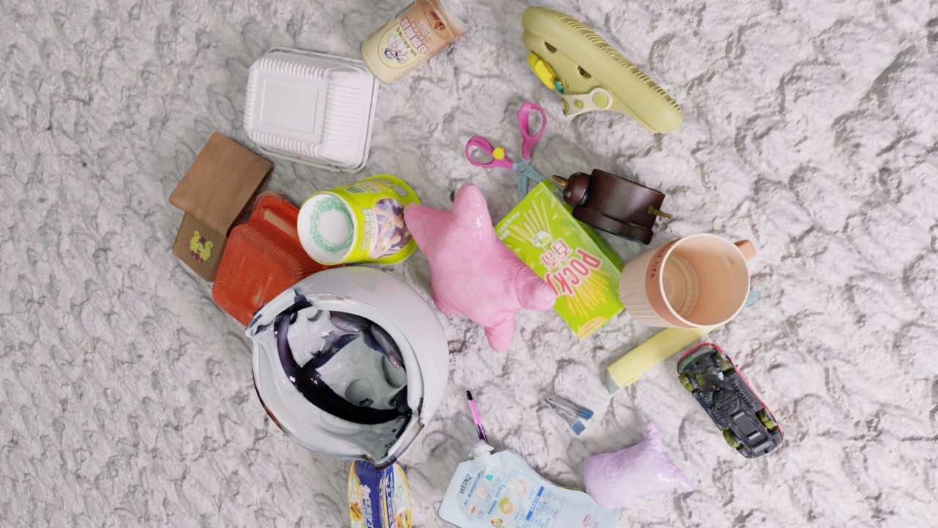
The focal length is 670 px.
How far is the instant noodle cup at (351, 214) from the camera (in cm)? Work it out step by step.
Opposite edges: (303, 203), (420, 203)
Actual size ≈ 13.4 cm
Apparent size = 420 - 303 = 117 px
Depth = focal length × actual size / apparent size = 670 × 13.4 / 117 = 76.7 cm
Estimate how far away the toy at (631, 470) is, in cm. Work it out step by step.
Opposite edges: (585, 489), (662, 442)
Actual size ≈ 9.6 cm
Apparent size = √((662 - 585)² + (489 - 442)²) = 90 px
Depth = focal length × actual size / apparent size = 670 × 9.6 / 90 = 71.5 cm
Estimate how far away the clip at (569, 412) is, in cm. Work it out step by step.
Opposite edges: (547, 394), (583, 430)
Actual size ≈ 5.7 cm
Apparent size = √((583 - 547)² + (430 - 394)²) = 51 px
Depth = focal length × actual size / apparent size = 670 × 5.7 / 51 = 74.9 cm
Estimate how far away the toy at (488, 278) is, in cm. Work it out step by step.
Opposite edges: (408, 205), (510, 343)
Actual size ≈ 18.8 cm
Apparent size = √((510 - 408)² + (343 - 205)²) = 172 px
Depth = focal length × actual size / apparent size = 670 × 18.8 / 172 = 73.2 cm
